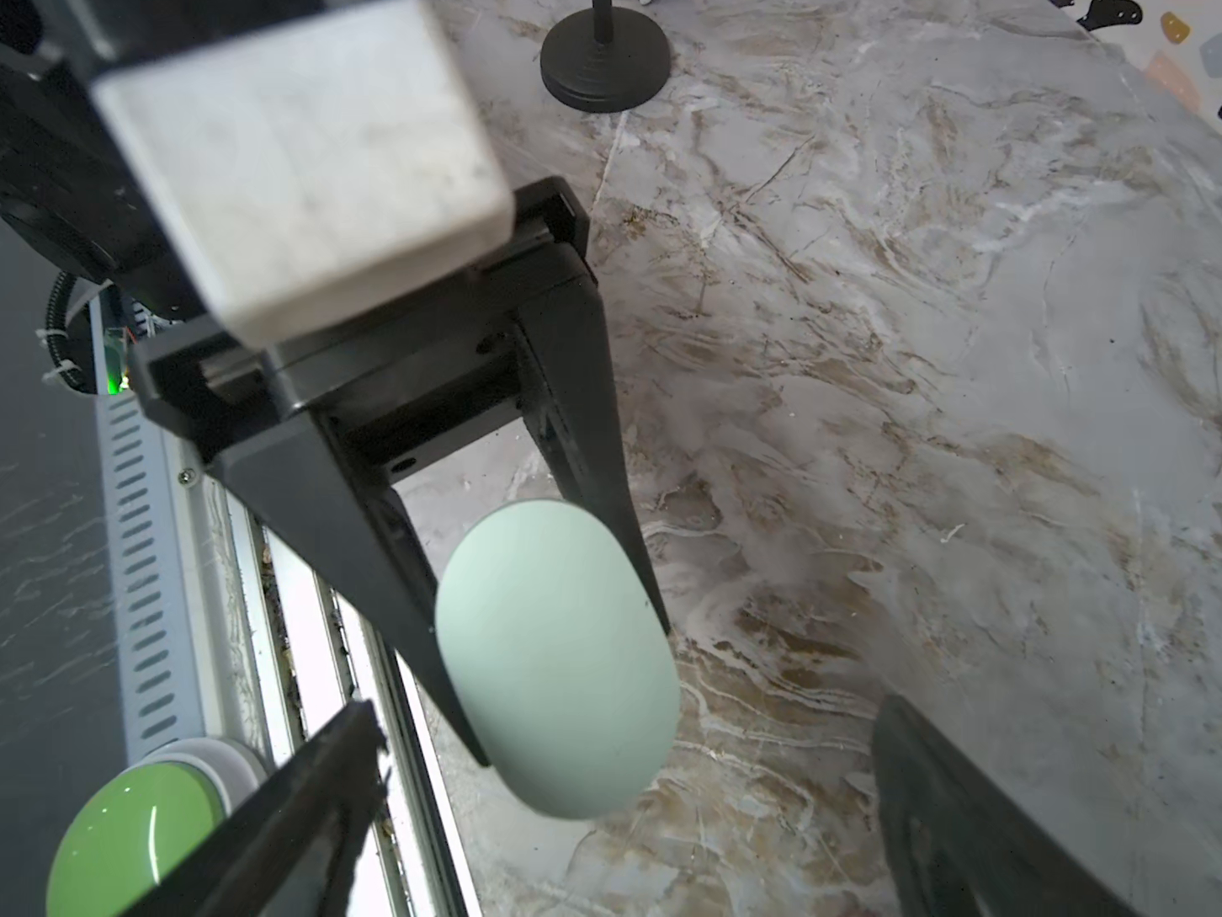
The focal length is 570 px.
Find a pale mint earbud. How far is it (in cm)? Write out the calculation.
Location: (556, 652)
Edges: (462, 706), (654, 612)
Apparent size = √((654 − 462)² + (706 − 612)²) = 214 px
Real size ≈ 4.1 cm
Depth = focal length × real size / apparent size = 570 × 4.1 / 214 = 10.9 cm
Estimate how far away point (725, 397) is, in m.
0.370
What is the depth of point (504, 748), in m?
0.108
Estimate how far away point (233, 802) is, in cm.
26.3
